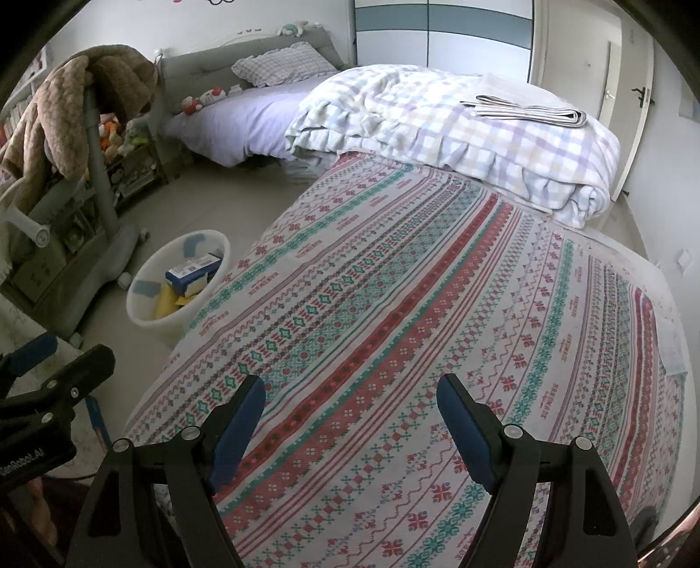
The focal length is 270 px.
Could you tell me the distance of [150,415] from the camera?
0.633 feet

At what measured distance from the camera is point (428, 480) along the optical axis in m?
0.166

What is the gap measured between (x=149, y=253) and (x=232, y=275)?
34.30 inches

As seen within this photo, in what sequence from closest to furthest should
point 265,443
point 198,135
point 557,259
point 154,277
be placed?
point 265,443, point 557,259, point 154,277, point 198,135

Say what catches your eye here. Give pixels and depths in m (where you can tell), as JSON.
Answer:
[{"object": "folded cloth", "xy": [528, 111], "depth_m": 0.263}, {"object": "blue box", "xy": [193, 268], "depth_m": 0.350}, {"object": "folded checked quilt", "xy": [460, 131], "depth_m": 0.341}, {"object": "patterned bedspread", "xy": [414, 328], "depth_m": 0.248}, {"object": "white bin", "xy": [144, 315]}]

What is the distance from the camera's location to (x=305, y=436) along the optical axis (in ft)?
0.628

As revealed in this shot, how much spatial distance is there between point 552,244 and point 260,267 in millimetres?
414

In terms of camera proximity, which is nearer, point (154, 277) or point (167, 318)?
point (167, 318)

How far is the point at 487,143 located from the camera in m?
0.323

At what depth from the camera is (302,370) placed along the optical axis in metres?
0.226

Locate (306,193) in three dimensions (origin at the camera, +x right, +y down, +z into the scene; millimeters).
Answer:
(-73, -180, 399)

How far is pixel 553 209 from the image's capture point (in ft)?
1.044

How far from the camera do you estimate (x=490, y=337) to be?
238 millimetres

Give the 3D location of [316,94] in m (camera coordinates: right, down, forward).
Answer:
(-0.080, -0.476, 0.463)

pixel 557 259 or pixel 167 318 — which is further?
pixel 557 259

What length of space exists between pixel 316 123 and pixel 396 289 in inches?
17.17

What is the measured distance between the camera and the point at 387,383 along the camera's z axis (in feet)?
0.712

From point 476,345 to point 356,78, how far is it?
1.909 ft
